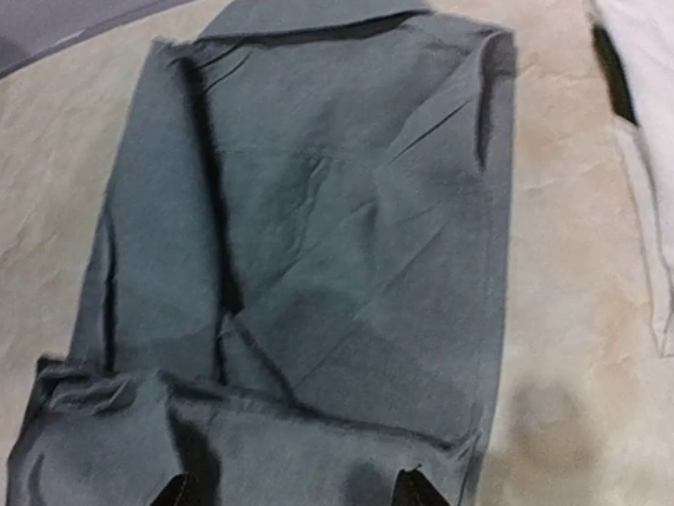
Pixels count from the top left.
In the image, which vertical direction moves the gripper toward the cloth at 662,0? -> up
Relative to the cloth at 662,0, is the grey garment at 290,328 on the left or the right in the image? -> left
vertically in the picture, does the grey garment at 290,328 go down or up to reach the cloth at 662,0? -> up
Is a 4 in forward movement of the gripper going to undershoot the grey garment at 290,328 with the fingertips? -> yes
